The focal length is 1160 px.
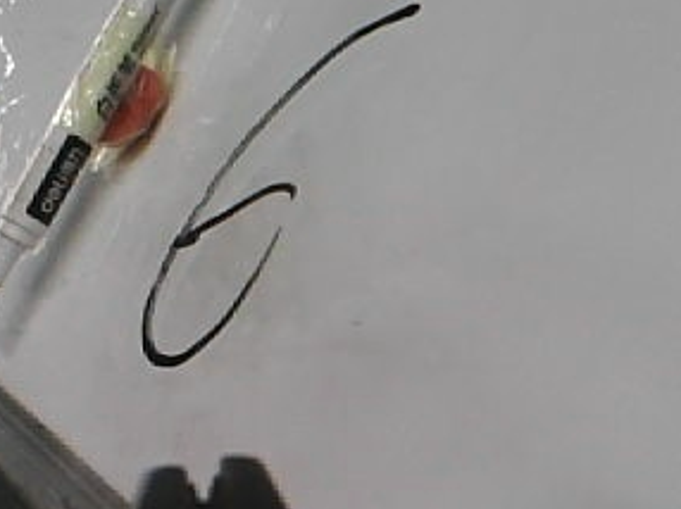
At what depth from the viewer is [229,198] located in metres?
0.329

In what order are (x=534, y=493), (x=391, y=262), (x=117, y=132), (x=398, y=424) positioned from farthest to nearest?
(x=117, y=132) → (x=391, y=262) → (x=398, y=424) → (x=534, y=493)

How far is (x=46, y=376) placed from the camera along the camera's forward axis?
340 millimetres

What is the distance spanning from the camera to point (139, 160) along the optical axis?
1.192 ft

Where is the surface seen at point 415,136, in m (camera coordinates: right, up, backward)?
(0.019, 0.030, -0.299)

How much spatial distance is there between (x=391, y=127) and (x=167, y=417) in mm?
96

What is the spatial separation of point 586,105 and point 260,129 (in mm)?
99

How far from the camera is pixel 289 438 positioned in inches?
10.94

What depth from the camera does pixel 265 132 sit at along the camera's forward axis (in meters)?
0.333

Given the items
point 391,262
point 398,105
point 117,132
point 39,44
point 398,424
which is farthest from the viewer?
point 39,44

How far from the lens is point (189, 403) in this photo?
0.301 metres

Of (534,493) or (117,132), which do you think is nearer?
(534,493)

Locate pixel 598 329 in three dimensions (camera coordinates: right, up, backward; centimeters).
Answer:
(5.2, -1.5, -24.7)

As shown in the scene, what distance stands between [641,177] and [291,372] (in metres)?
0.093

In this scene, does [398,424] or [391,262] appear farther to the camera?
[391,262]

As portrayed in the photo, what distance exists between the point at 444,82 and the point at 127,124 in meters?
0.109

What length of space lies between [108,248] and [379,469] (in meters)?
0.130

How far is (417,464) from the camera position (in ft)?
0.839

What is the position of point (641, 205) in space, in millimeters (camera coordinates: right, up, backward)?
(63, 10, -255)

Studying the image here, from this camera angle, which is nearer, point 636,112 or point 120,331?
point 636,112

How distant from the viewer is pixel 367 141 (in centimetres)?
30.9

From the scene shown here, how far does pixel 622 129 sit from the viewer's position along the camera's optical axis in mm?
266

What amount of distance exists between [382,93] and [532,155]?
53mm
